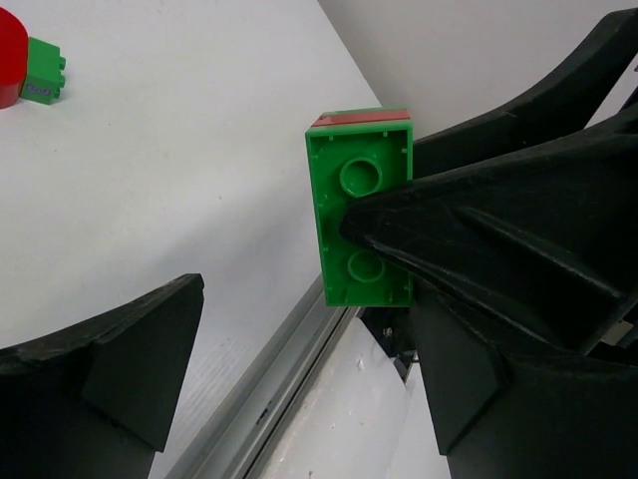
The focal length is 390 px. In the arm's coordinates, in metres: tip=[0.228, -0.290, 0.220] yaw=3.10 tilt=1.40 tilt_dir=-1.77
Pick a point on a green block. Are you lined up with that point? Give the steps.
Green block: at (43, 84)
Spot straight below the gripper: (303, 286)
Gap right in the picture ~ -0.102 m
Gap up in the picture ~ 0.174 m
Picture right, in the arm's axes = (cos(yaw), sin(yaw)) = (cos(3.10), sin(3.10)) = (-0.999, 0.042)
Picture up, in the arm's axes = (-sin(yaw), cos(yaw)) = (-0.042, -0.999)
Move = gap right * picture right + gap up * picture up = -0.102 * (-0.999, 0.042) + 0.174 * (-0.042, -0.999) = (0.095, -0.178) m
Target = tip + move = (0.228, -0.290) + (0.095, -0.178) = (0.323, -0.468) m
Length of the move = sqrt(0.095**2 + (-0.178)**2) = 0.202 m
Lined up (within 0.02 m)? 0.202 >= 0.02, so no
